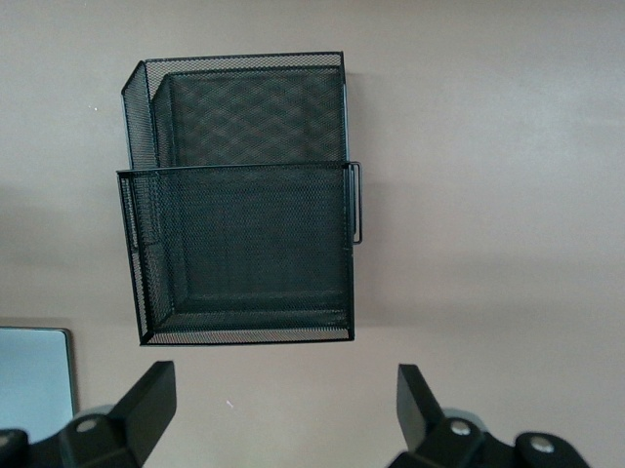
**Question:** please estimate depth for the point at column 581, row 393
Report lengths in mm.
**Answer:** 588

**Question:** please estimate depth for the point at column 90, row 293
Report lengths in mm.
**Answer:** 578

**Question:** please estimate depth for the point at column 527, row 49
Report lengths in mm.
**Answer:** 508

